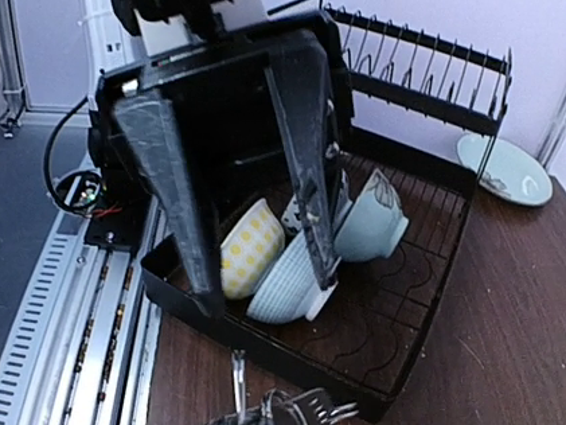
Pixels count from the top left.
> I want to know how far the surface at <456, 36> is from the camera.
68.2 cm.
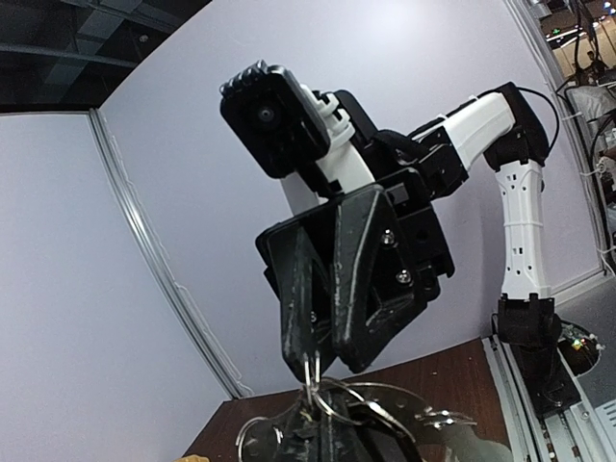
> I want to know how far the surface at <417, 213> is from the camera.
16.0 cm.
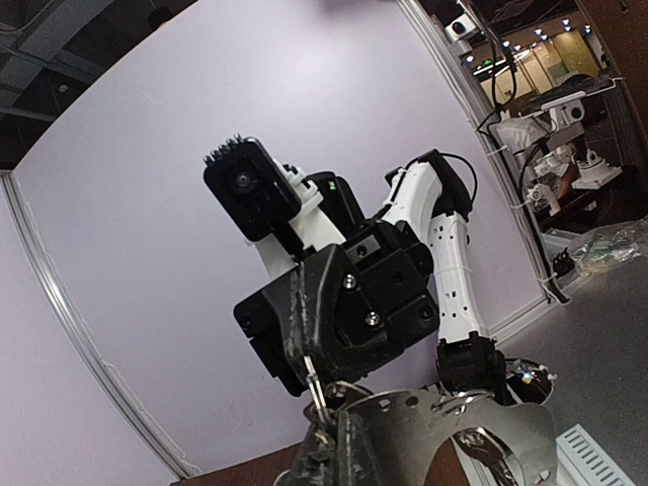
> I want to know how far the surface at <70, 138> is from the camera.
60.1 cm.
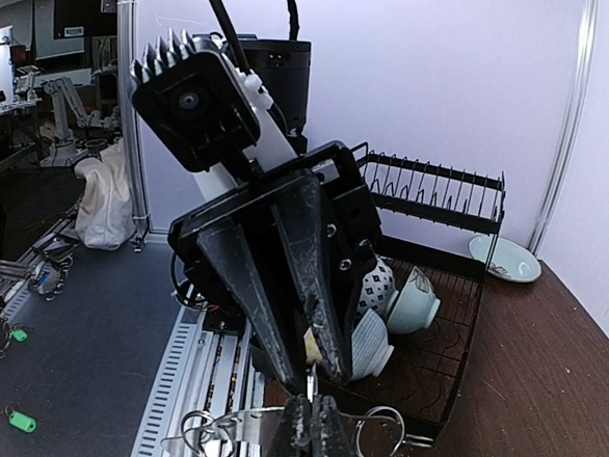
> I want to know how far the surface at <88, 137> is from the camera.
110.8 cm.
